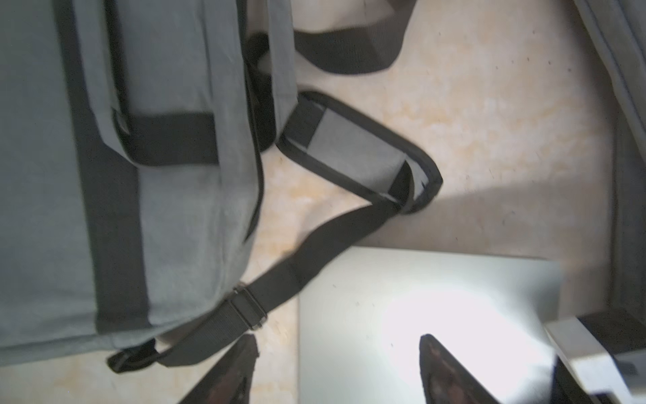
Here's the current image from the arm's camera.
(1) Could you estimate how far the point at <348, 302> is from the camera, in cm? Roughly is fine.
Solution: Somewhere near 22 cm.
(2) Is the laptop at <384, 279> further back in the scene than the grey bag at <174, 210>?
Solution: yes
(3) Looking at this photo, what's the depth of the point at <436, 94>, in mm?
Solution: Roughly 217 mm from the viewpoint.
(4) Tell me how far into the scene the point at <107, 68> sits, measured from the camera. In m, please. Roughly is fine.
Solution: I'd say 0.14 m.
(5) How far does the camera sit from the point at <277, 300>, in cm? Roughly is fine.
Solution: The camera is 21 cm from the point at <277, 300>.
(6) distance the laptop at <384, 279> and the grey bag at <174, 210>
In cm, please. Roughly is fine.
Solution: Roughly 19 cm in a straight line.
